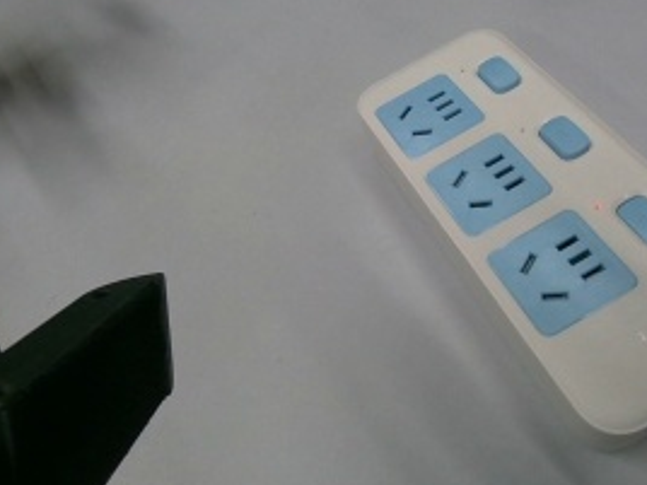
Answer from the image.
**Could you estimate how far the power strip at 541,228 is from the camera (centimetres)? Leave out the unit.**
16.8

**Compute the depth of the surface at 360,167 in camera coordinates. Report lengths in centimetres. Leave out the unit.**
24.4

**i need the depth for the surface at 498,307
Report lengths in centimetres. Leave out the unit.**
16.2

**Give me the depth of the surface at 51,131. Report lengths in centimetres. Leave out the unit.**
34.2

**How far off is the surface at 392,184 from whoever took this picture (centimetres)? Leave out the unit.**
23.2

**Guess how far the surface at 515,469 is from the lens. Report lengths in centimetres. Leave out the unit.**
16.1

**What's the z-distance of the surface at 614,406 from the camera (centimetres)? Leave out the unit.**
13.6

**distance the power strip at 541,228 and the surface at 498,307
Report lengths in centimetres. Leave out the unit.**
3.1

